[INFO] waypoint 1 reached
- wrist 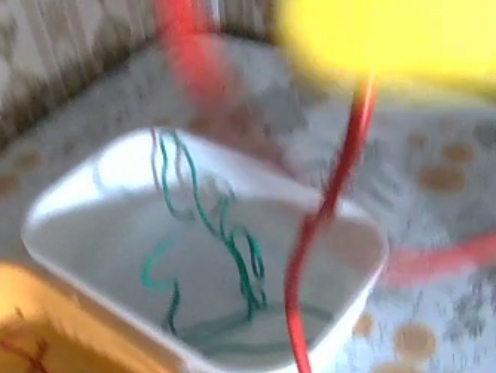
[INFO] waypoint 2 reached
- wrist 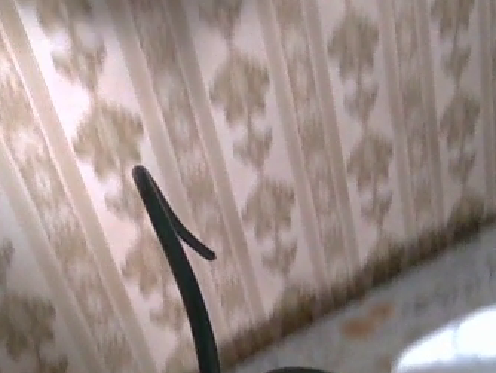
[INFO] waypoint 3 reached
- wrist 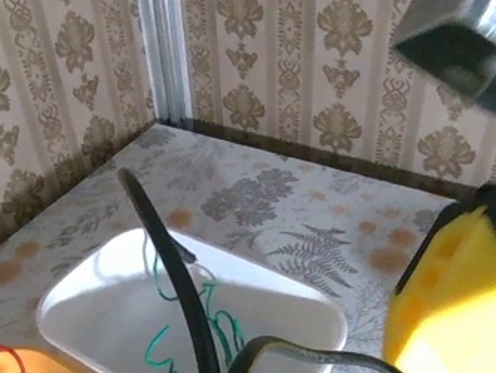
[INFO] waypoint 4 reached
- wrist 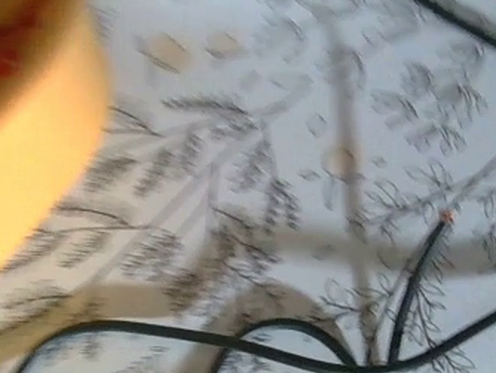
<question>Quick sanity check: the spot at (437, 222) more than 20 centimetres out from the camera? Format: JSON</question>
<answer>{"estimate": false}</answer>
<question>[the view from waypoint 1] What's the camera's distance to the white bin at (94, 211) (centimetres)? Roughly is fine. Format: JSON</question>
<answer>{"estimate_cm": 47}</answer>
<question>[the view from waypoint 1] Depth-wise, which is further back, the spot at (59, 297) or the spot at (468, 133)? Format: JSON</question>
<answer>{"estimate": "spot at (468, 133)"}</answer>
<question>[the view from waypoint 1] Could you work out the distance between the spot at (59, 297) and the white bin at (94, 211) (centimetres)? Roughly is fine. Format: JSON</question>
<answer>{"estimate_cm": 13}</answer>
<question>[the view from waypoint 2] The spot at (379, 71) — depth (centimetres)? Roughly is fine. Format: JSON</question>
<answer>{"estimate_cm": 66}</answer>
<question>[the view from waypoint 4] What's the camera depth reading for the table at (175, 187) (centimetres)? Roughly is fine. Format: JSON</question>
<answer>{"estimate_cm": 18}</answer>
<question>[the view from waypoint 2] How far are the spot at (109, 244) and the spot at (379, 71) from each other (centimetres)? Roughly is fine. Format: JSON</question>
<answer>{"estimate_cm": 35}</answer>
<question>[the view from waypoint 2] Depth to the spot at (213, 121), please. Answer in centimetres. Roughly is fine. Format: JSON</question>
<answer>{"estimate_cm": 58}</answer>
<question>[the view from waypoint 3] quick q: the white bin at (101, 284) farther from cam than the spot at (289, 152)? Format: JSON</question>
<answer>{"estimate": false}</answer>
